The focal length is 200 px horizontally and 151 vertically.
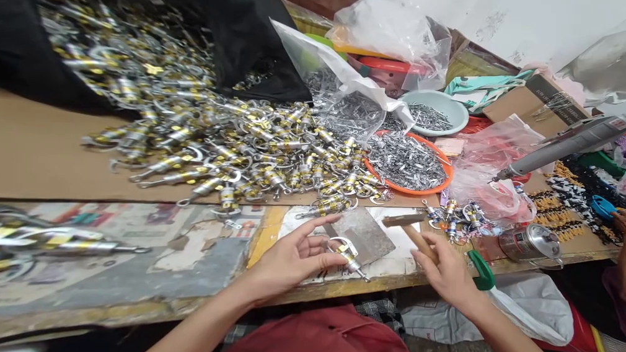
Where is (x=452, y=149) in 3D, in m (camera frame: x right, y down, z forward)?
(0.363, -0.098, 0.453)

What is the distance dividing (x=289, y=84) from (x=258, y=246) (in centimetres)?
40.3

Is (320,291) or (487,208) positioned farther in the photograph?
(487,208)

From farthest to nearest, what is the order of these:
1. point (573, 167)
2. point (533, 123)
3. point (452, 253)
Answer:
point (573, 167) > point (533, 123) > point (452, 253)

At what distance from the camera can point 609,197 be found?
41.4cm

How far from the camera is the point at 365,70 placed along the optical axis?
0.49 meters

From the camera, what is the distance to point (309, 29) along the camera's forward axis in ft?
2.06

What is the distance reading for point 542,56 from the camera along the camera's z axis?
0.35m

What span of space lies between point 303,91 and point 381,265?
0.48 metres

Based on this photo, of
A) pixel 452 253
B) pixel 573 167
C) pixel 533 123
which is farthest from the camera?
pixel 573 167

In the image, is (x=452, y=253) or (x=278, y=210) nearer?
(x=452, y=253)

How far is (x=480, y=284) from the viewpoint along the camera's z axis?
29.4 centimetres

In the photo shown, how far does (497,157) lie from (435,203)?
0.25 meters

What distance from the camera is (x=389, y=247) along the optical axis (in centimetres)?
29.0

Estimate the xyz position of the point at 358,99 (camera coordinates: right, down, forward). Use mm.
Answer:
(108, -273, 524)

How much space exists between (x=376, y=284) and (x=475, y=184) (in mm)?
351

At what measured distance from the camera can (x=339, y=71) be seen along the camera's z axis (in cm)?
41.1

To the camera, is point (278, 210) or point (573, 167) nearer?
point (278, 210)

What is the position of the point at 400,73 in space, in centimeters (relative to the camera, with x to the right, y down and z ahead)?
(21.0, -36.2, 46.9)

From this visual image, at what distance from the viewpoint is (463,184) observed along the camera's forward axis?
1.268ft

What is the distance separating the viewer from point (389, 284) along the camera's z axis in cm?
30.3

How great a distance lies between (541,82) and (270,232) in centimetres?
67.8

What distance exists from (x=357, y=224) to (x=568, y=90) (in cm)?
74.3
